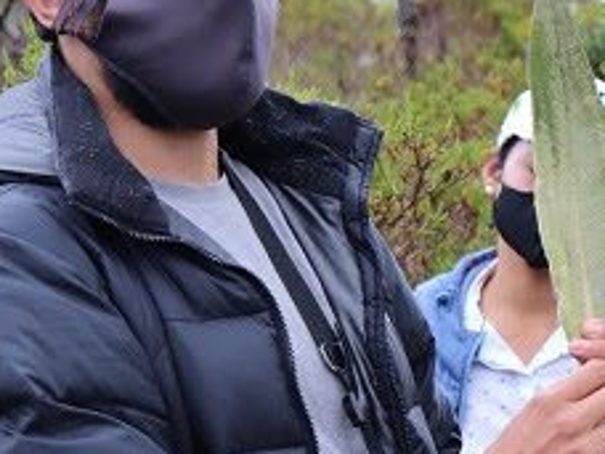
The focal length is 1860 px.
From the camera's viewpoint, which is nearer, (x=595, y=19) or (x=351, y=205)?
(x=351, y=205)

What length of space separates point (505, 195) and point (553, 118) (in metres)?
1.92

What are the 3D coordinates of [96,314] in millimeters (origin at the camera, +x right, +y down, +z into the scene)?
(-226, 97, 2091)

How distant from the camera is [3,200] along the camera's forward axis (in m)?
2.19

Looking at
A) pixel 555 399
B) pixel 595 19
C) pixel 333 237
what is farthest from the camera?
pixel 595 19

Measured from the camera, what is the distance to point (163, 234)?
220cm

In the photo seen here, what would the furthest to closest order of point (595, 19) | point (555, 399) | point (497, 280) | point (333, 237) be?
point (595, 19), point (497, 280), point (333, 237), point (555, 399)

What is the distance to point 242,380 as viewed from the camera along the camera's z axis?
2185 millimetres

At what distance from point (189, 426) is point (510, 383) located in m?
1.89

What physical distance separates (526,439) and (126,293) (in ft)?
1.61

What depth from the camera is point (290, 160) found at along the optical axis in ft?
8.71

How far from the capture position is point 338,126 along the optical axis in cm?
268

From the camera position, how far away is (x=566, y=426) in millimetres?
2115

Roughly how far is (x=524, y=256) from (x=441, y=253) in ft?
10.6

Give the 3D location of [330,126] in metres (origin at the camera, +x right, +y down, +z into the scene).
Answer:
(0.04, -0.14, 2.67)

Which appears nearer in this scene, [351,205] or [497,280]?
[351,205]

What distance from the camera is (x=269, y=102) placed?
8.73 ft

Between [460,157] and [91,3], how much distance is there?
5257 millimetres

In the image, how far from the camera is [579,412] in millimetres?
2113

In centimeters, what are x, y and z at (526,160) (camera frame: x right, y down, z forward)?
(51, -15, 418)

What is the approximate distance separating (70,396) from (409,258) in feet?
15.8

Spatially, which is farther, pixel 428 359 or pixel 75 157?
pixel 428 359

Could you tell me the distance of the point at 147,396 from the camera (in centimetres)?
209
